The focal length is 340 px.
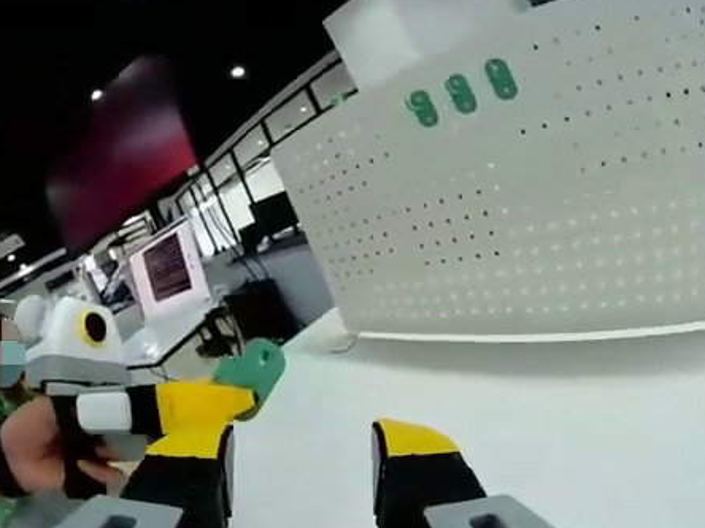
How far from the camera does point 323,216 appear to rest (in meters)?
0.541

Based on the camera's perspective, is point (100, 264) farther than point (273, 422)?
Yes

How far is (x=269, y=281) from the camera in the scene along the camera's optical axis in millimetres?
2647

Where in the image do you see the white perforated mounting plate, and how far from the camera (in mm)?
[553, 195], 310 mm

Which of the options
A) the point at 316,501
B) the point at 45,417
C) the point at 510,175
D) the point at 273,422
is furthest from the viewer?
the point at 273,422

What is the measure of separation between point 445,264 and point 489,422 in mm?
213

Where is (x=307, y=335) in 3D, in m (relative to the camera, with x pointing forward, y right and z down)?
(0.709, -0.096, 0.155)

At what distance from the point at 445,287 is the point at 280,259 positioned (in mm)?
2152

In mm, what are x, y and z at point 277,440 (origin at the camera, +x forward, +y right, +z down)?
(394, -94, 235)

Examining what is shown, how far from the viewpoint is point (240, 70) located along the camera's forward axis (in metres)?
3.250

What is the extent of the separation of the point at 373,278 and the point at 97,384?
42.0 cm

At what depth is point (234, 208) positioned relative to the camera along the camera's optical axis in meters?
5.384

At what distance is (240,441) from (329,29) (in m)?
3.225

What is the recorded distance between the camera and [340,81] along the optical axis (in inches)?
137.87

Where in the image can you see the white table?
(583, 416)

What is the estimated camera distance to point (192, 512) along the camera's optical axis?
0.052 meters

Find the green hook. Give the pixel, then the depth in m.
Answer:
(253,368), 0.152 m

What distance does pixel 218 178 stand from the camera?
5397 mm

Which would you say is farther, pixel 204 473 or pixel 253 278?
pixel 253 278

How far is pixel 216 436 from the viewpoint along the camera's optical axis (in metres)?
0.087
